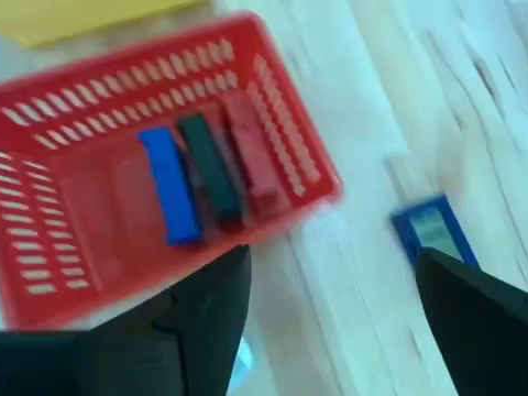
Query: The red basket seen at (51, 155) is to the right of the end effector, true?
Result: nope
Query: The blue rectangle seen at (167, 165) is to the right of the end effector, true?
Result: nope
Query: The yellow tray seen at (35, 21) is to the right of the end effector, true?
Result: nope
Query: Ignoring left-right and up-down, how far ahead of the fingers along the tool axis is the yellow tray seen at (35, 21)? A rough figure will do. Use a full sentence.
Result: The along-axis distance from the fingertips to the yellow tray seen at (35, 21) works out to 5 inches.
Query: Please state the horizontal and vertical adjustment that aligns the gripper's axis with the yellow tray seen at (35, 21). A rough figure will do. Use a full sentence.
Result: To line the gripper up with the yellow tray seen at (35, 21) in its own frame, it should move 6 inches to the left and 3 inches up.
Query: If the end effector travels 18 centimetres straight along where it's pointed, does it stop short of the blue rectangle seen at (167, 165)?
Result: nope
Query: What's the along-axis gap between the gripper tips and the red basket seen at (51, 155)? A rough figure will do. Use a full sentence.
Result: Along where the gripper points, the separation between its tips and the red basket seen at (51, 155) is 4 inches.
